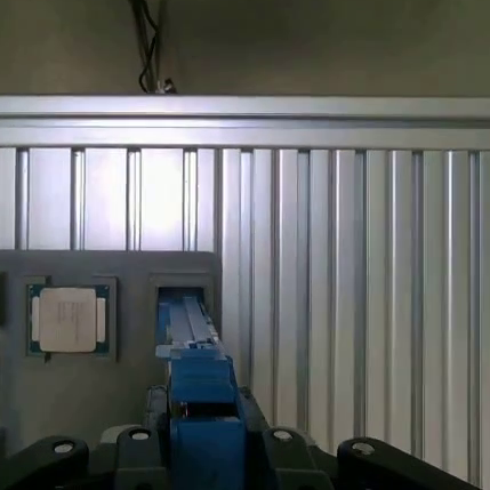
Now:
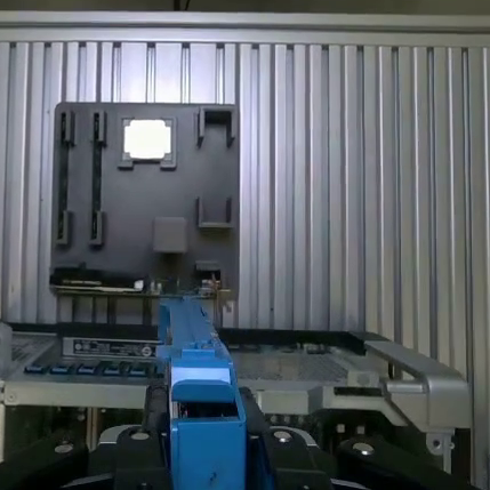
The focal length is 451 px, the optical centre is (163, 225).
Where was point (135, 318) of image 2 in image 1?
out of view
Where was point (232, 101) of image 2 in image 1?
[209, 243]
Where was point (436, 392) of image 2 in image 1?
out of view
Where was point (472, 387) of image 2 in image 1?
out of view
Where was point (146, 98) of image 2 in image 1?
[71, 239]
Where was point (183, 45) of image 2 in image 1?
[129, 149]
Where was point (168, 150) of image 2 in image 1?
[102, 337]
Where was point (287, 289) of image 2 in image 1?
out of view
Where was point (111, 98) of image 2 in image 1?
[14, 240]
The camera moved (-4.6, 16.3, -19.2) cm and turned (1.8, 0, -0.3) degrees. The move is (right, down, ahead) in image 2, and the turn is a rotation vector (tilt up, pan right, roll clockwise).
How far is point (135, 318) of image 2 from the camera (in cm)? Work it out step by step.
In image 1: out of view, so can't triangulate
Depth ≈ 49.2 cm
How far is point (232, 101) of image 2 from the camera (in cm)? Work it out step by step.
In image 1: (209, 243)
Lens distortion: small
Corrected for the turn = (209, 243) rotated by (-1.8, 0, 0.3) degrees = (209, 257)
Shift in y = 257 - 101 = 156 px
Pixels from centre = 257 - 225 = 32 px
Depth = (focal length × move down - pixels from centre × move ahead) / shift = (451 × 16.3 - 32 × (-19.2)) / 156 = (7351.3 - (-614.4)) / 156 = 7965.7 / 156 = 51.1 cm
